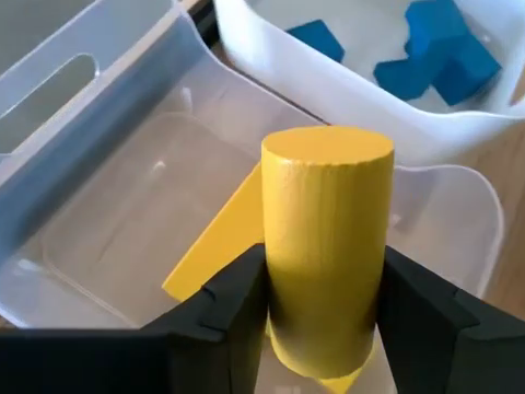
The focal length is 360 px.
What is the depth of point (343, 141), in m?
0.086
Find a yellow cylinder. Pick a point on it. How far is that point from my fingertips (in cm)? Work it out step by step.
Where the fingertips would meet: pixel (322, 262), depth: about 11.0 cm
Yellow cylinder: pixel (325, 230), depth: about 7.6 cm
Forward = object depth - fingertip depth = 7.6 - 11.0 = -3.4 cm
Right of the fingertips: about -0.3 cm
Down from the fingertips: about -1.3 cm
Total distance = sqrt(forward^2 + right^2 + down^2) = sqrt((-3.4)^2 + (-0.3)^2 + (-1.3)^2) = 3.7 cm
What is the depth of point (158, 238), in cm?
19.7
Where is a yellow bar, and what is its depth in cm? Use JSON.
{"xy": [211, 257], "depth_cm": 17.9}
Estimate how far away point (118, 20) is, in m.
0.159
